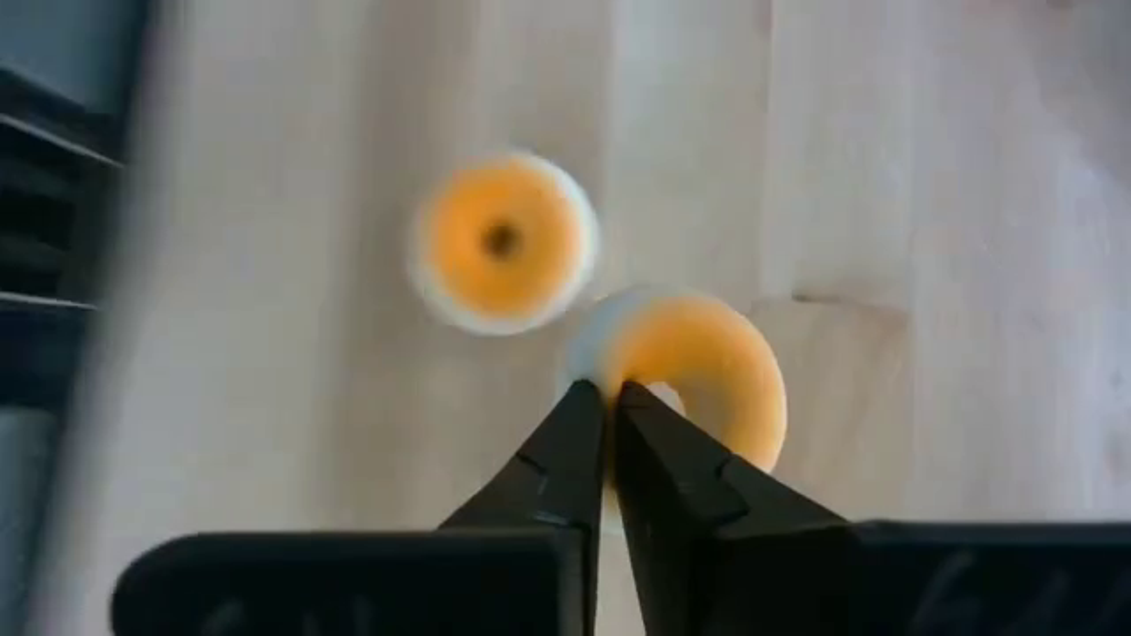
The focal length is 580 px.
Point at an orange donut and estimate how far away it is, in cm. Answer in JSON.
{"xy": [504, 241], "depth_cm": 14.9}
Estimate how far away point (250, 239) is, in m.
0.17
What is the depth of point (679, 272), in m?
0.16
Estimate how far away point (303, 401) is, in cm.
16.0
